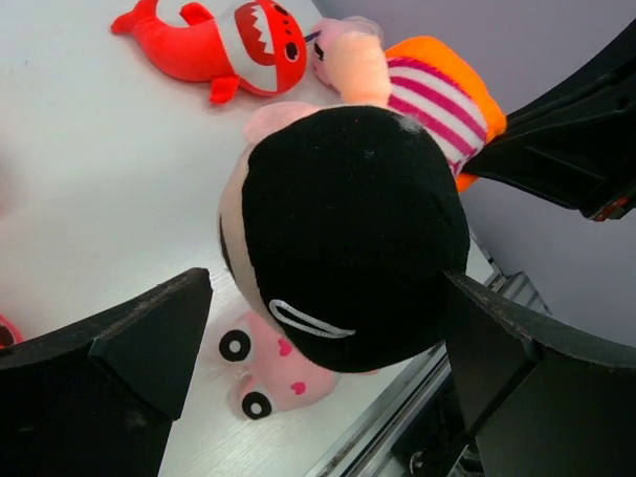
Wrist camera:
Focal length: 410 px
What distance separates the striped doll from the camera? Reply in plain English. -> The range from the camera to the striped doll is 18.1 cm.
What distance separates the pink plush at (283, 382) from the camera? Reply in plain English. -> The range from the camera to the pink plush at (283, 382) is 36.3 cm.
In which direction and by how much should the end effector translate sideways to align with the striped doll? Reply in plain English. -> The lateral offset of the striped doll from the gripper fingertips is 4.5 cm to the right.
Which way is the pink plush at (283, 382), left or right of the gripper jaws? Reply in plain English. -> For alignment with the pink plush at (283, 382), the direction of travel is left.
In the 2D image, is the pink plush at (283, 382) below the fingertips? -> Yes.
